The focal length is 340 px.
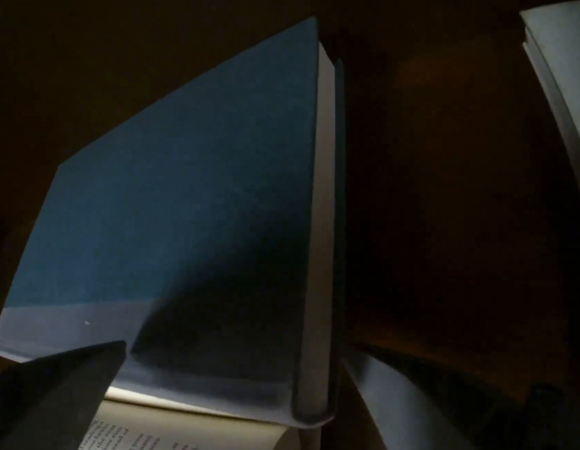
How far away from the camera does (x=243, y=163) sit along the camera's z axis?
0.122 metres

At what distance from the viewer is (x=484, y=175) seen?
134mm

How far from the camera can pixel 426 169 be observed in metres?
0.147

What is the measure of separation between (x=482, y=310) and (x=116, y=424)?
0.527ft

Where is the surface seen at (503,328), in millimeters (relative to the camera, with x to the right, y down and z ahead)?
(74, 34, 112)

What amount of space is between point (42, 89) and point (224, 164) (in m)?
0.153

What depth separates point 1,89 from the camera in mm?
175

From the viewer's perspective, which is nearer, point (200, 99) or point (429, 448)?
point (429, 448)

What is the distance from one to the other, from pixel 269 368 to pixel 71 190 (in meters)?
0.190

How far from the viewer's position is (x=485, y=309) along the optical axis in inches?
4.62

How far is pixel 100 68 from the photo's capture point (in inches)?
6.77

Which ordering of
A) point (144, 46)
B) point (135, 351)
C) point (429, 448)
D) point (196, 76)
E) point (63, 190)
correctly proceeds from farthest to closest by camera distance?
point (63, 190) > point (196, 76) > point (144, 46) > point (135, 351) > point (429, 448)

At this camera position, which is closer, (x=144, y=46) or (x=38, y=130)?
(x=144, y=46)

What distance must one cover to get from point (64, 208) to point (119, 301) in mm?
114

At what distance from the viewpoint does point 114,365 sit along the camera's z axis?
0.318ft

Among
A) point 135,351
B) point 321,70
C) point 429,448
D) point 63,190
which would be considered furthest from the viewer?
point 63,190

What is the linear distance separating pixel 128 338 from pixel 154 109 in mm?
143

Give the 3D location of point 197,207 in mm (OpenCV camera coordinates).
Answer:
(-34, -7, 122)

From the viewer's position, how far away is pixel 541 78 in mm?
131

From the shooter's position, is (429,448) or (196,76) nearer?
(429,448)

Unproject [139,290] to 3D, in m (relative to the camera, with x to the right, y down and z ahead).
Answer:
(-0.055, 0.024, 0.116)

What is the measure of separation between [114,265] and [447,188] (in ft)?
0.465

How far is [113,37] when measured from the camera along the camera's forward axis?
15.5 cm
